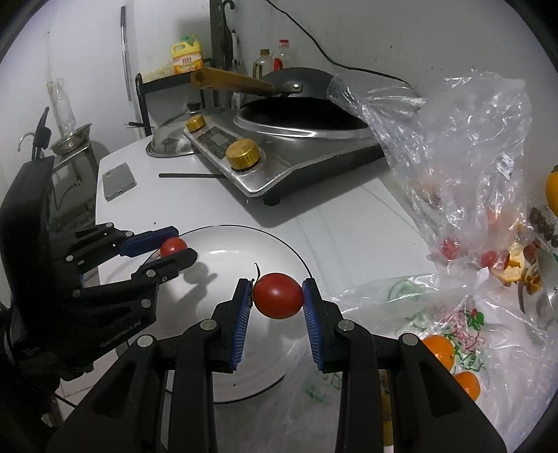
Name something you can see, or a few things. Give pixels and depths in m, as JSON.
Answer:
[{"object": "phone", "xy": [118, 186], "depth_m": 0.363}, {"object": "induction cooker", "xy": [279, 153], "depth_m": 0.261}, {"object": "flat plastic bag", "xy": [401, 313], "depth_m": 0.166}, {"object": "black wok", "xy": [296, 101], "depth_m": 0.365}]

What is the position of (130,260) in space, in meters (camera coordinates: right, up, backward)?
(-0.192, -0.043, -0.235)

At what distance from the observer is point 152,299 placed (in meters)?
0.124

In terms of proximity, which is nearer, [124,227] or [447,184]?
[447,184]

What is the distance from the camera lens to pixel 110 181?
15.11 inches

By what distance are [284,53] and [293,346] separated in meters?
0.765

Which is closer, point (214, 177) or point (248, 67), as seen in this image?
point (214, 177)

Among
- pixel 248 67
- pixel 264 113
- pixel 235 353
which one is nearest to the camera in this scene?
pixel 235 353

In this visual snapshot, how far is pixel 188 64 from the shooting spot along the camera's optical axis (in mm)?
719

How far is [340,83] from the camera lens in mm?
314

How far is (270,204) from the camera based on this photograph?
30.6 centimetres

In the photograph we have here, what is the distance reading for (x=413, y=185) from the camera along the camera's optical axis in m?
0.271

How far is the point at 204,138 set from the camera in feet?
1.134

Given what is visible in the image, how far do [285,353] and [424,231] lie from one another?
0.826ft

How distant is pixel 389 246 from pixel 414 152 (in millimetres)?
160

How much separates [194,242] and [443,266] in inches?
12.14

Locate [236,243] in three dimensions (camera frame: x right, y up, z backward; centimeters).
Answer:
(-4.3, -1.7, -22.9)

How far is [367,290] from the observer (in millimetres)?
182
